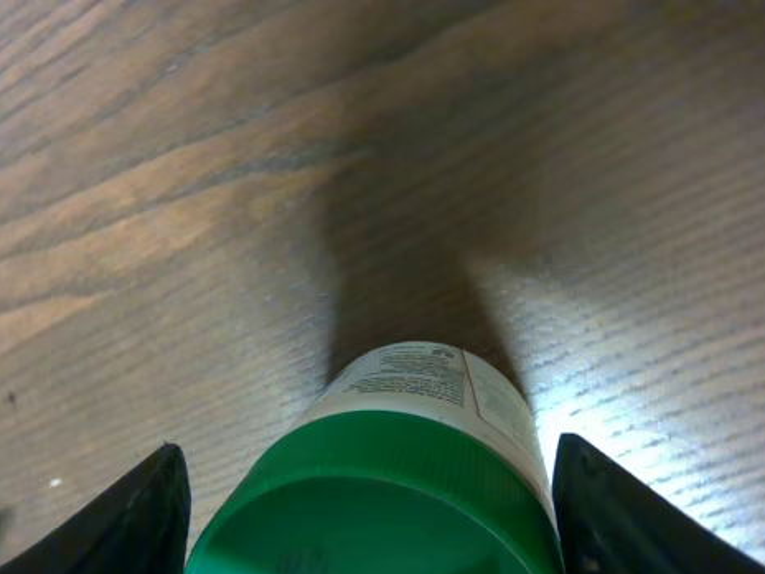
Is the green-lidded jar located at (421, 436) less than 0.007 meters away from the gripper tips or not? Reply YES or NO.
NO
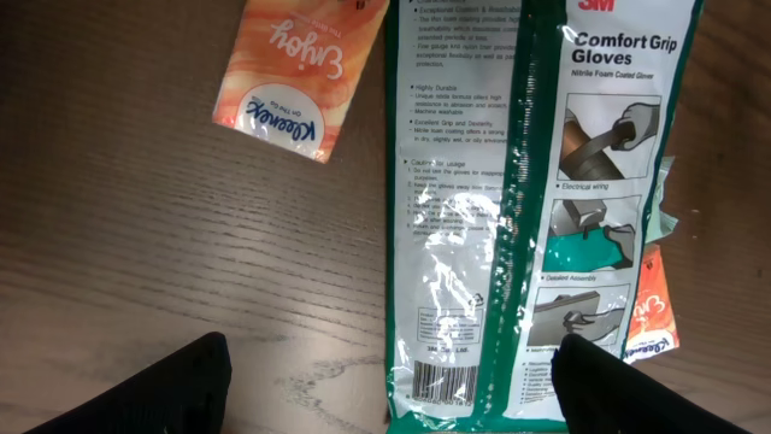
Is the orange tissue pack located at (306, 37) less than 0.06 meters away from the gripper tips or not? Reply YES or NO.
NO
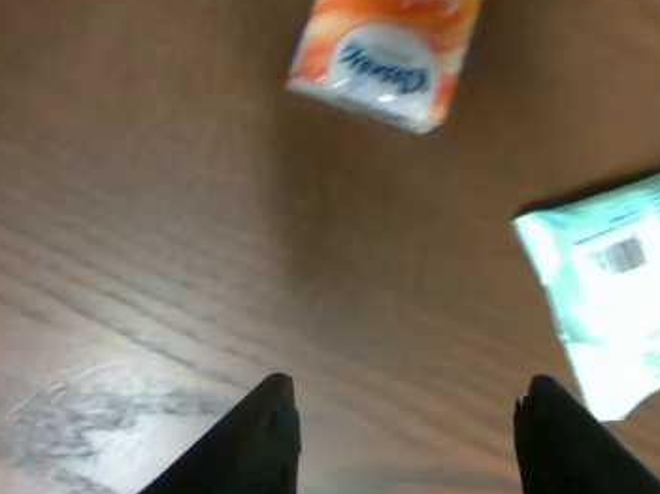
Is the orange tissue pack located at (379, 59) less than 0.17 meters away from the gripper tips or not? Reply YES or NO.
YES
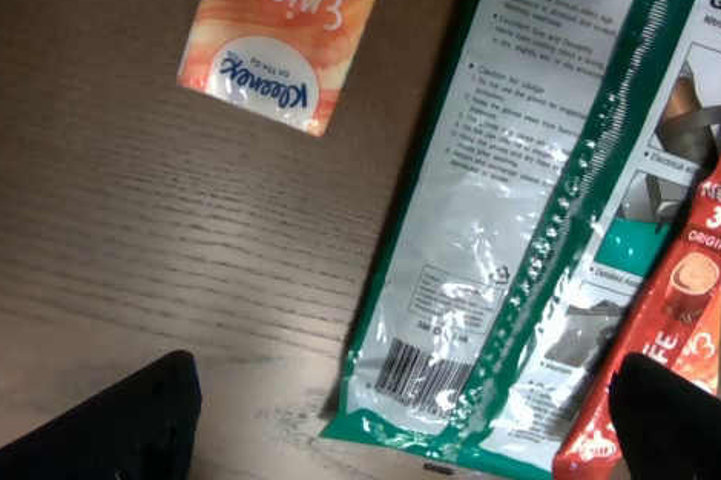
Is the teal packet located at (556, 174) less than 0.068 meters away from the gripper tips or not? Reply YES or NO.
NO
